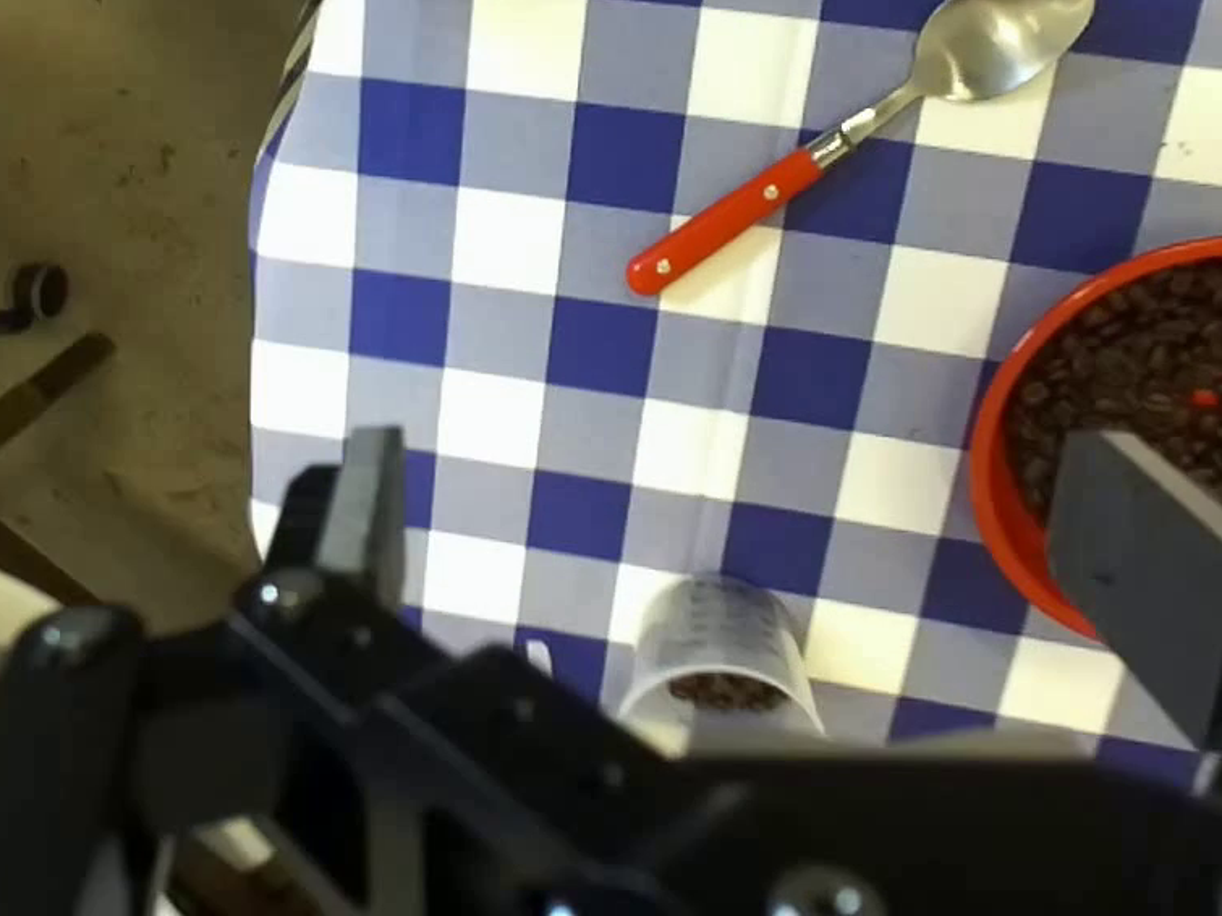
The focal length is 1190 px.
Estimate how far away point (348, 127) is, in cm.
49.4
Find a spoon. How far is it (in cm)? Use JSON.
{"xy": [1007, 23], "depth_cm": 42.8}
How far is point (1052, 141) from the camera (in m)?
0.450
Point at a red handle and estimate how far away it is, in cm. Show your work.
Location: (777, 185)
Opposite edges: (629, 286), (811, 159)
Span in pixels = sqrt((811 - 629)^2 + (286 - 159)^2) = 222 px
Actual span: about 8.7 cm
Distance = focal length * actual span / span in pixels = 1190 * 8.7 / 222 = 46.6 cm
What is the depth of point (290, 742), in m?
0.116
